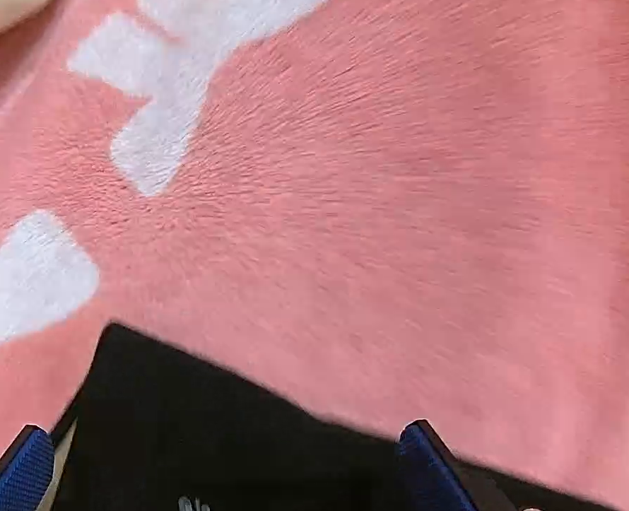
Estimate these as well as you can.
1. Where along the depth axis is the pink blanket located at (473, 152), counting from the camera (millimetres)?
Estimated at 142 mm.
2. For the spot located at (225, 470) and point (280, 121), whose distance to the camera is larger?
Point (280, 121), I'd say.
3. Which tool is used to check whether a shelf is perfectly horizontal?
A spirit level
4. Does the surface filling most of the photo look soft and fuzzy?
Yes, it looks fuzzy.
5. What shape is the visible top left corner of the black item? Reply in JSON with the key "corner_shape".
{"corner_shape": "slightly rounded point"}
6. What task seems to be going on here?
The gripper seems to be handling a flat black item over a soft pink blanket.
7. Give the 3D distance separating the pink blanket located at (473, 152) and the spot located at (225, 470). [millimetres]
Roughly 130 mm.
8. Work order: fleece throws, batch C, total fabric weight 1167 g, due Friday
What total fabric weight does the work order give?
The work order gives a total fabric weight of 1167 g.
